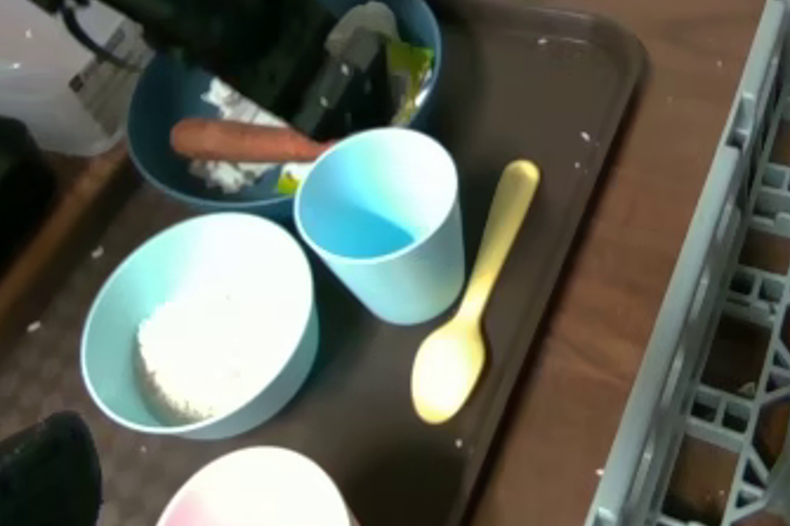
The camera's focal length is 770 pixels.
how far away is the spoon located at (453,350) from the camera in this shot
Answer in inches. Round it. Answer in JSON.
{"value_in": 15}
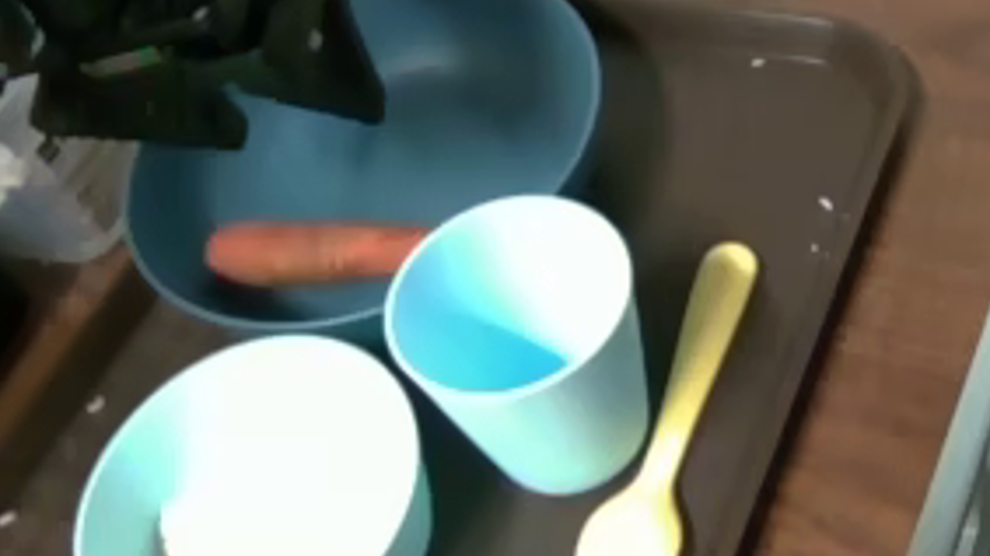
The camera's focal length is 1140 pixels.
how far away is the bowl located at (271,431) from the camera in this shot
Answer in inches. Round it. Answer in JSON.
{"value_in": 16}
